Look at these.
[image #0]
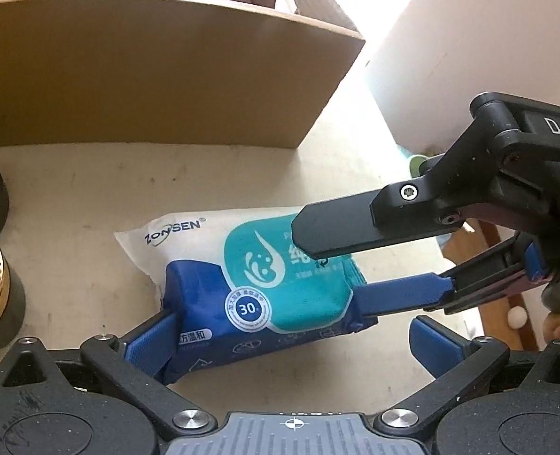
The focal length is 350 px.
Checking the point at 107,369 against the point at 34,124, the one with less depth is the point at 107,369.
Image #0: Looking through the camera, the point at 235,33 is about 18.7 cm away.
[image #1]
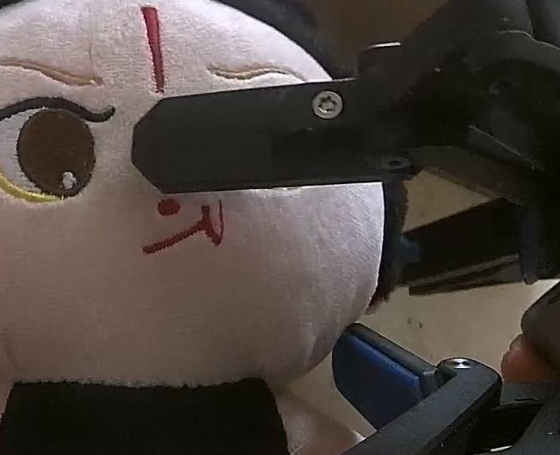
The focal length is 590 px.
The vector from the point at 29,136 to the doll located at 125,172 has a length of 2.1 cm.
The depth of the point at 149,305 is 11.1 cm.
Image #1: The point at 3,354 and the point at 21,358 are 0.4 cm apart.
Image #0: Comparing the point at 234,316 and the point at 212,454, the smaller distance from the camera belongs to the point at 212,454.
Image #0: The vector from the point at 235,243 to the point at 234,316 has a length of 3.7 cm.
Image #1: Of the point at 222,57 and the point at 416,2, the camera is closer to the point at 222,57.
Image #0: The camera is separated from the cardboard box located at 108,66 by 17.8 cm.
